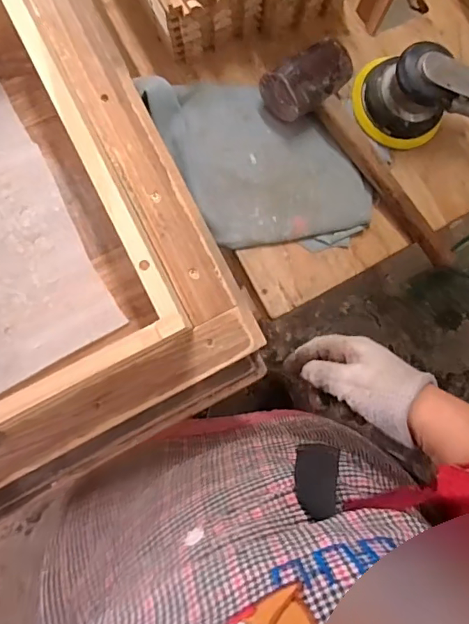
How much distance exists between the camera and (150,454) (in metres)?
0.642

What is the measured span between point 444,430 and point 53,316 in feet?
1.205

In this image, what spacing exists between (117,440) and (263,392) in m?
0.790

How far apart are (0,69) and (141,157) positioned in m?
0.179

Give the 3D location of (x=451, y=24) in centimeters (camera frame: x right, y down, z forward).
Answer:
(27.6, -36.7, 57.1)

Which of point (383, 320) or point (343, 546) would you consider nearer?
point (343, 546)

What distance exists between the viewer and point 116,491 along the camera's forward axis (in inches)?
22.25

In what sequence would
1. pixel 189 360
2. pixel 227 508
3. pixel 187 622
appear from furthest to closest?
pixel 189 360 > pixel 227 508 > pixel 187 622

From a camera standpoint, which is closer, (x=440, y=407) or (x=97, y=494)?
(x=440, y=407)

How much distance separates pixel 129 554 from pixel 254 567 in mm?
147

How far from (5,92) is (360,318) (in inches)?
39.34

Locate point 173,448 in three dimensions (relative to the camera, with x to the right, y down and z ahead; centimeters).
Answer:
(-7.7, 17.3, 65.6)

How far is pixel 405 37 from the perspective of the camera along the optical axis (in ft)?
1.876

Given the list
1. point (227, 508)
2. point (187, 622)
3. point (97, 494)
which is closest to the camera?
point (187, 622)

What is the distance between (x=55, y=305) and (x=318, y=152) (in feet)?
1.069

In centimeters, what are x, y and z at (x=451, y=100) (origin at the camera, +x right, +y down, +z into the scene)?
(23.6, -22.9, 49.4)

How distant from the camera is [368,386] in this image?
15.61 inches

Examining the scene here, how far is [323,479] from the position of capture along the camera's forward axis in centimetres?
34.3

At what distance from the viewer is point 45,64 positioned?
393mm

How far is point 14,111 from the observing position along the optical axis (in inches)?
19.78

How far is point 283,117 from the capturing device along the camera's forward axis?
52.8 centimetres

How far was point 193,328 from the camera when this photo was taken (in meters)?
0.484

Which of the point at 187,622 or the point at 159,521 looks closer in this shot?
the point at 187,622
